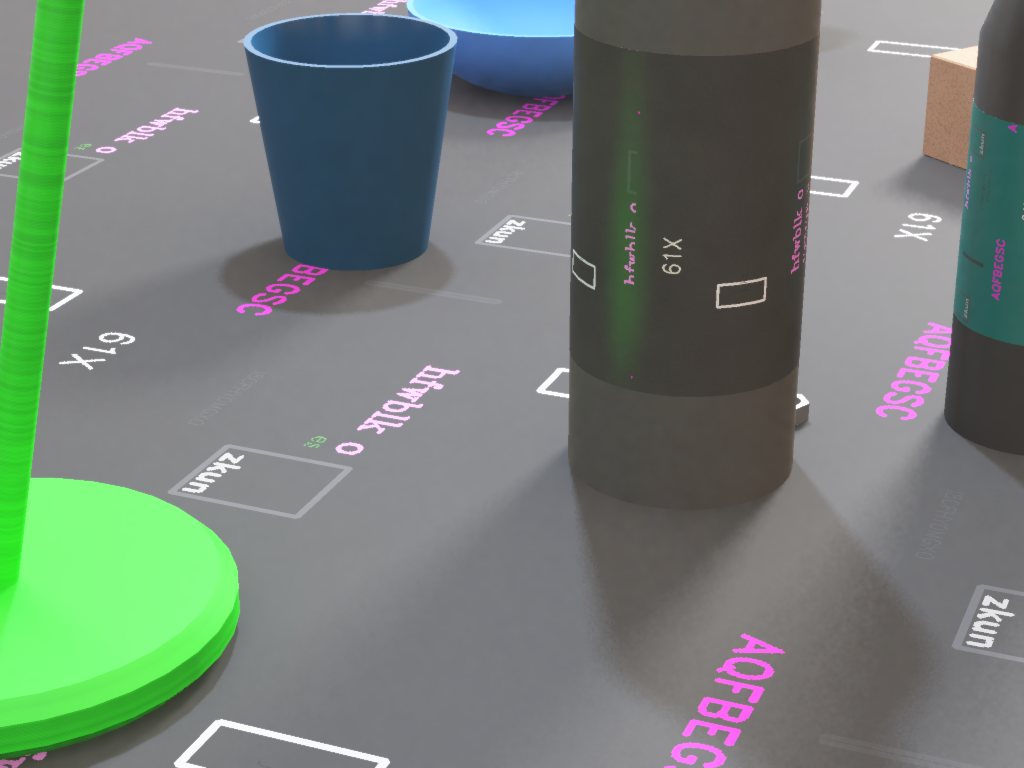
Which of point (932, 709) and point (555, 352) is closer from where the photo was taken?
point (932, 709)

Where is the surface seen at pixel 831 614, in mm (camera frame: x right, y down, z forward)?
(94, 68, 625)

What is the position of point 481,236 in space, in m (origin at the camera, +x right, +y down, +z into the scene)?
(-0.013, -0.064, 0.922)

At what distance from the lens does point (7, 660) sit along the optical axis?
1.854 ft

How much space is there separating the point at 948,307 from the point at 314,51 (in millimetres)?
290

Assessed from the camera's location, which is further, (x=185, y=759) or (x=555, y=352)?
(x=555, y=352)

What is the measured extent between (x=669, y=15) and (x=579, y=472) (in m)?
0.162

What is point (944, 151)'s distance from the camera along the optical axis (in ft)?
3.336

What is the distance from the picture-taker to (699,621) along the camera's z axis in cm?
62.1

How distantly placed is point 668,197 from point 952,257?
0.292m

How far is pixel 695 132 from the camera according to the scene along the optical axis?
2.082ft

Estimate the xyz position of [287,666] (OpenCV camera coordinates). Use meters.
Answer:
(-0.063, 0.079, 0.597)

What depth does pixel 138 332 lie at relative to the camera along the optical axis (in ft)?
2.695

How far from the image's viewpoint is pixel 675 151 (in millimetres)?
638

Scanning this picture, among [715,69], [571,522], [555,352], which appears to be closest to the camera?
[715,69]

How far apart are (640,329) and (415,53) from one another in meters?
0.285

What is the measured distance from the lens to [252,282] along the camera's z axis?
87.1 centimetres

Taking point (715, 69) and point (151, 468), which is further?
point (151, 468)

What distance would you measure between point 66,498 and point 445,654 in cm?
13.4

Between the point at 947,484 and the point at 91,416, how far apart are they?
297 millimetres

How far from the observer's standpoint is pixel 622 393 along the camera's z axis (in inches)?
26.64

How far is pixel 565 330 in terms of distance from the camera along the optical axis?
0.825 m

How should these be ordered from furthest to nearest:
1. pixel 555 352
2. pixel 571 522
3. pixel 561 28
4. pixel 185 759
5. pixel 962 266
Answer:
pixel 561 28 > pixel 555 352 > pixel 962 266 > pixel 571 522 > pixel 185 759
